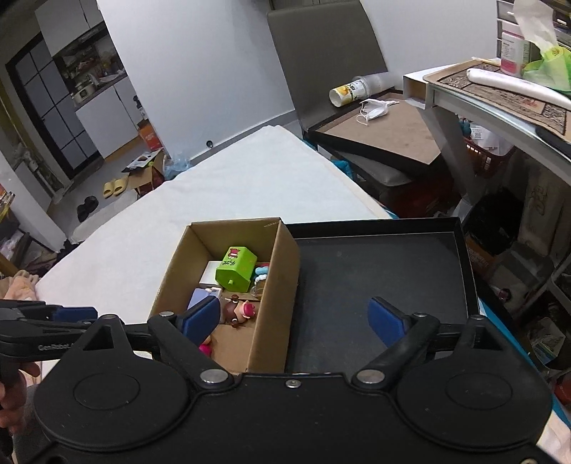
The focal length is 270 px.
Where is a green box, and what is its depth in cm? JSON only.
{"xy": [235, 271], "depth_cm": 34.0}
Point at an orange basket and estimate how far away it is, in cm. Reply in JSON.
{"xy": [486, 163], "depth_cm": 40.4}
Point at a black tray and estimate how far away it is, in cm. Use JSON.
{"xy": [415, 263], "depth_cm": 34.2}
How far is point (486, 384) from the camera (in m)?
0.044
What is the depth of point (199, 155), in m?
1.493
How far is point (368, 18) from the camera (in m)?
0.667
